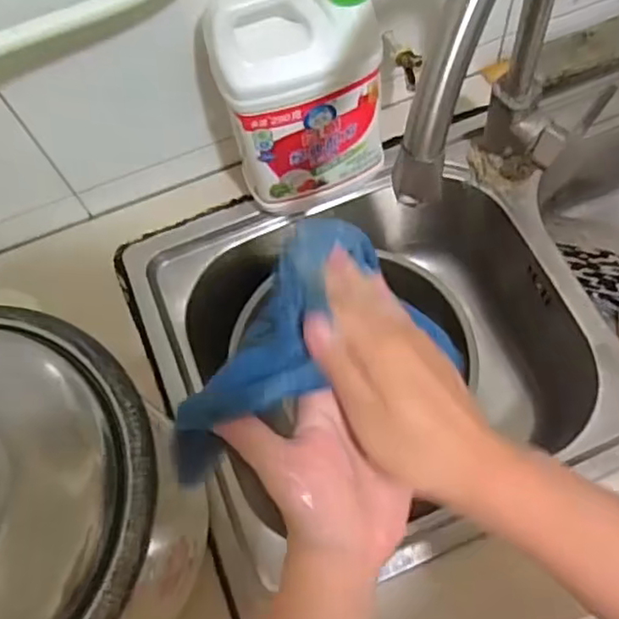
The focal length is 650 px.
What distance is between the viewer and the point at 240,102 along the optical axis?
1.750 ft

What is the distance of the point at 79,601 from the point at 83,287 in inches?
17.92

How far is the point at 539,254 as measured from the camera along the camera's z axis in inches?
25.86

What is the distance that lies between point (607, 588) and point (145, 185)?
0.588 meters

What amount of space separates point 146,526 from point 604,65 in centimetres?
67.1

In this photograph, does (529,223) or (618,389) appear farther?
(529,223)

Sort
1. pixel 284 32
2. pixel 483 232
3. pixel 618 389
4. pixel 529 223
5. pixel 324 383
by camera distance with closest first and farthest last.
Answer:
pixel 324 383
pixel 284 32
pixel 618 389
pixel 529 223
pixel 483 232

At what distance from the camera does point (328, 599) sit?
1.039ft

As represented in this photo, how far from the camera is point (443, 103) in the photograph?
33.4 centimetres

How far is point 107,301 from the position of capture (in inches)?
30.87

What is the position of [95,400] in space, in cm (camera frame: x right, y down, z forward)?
(-13.5, 5.7, 41.9)

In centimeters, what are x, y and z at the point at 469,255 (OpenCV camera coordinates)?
(19.7, -6.7, 78.5)

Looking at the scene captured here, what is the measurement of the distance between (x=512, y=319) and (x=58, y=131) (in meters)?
0.525

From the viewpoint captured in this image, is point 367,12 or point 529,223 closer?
point 367,12

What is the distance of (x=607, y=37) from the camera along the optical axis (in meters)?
0.715

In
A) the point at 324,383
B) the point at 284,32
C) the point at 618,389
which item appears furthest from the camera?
the point at 618,389

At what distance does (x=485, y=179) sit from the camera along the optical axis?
690 mm

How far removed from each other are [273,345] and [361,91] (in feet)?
1.012

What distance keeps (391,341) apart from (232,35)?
30.9 centimetres

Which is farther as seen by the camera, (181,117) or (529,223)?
(181,117)

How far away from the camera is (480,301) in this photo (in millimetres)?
791

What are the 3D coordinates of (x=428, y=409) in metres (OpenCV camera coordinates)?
(0.058, 0.049, 0.313)

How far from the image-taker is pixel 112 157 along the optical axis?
69.0 cm
